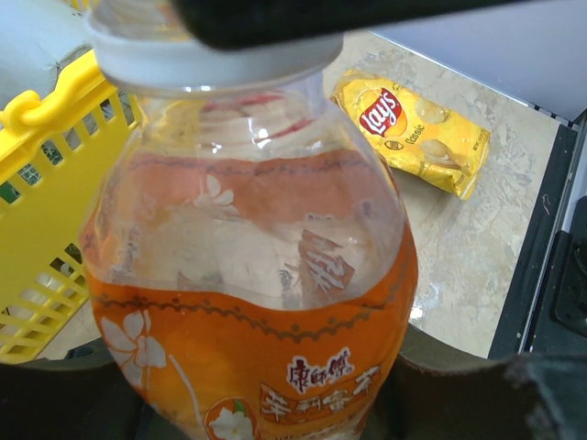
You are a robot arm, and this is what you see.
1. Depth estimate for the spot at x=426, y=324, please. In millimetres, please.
398 millimetres
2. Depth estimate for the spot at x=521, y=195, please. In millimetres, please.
493 millimetres
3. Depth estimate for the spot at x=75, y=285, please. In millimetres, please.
330 millimetres
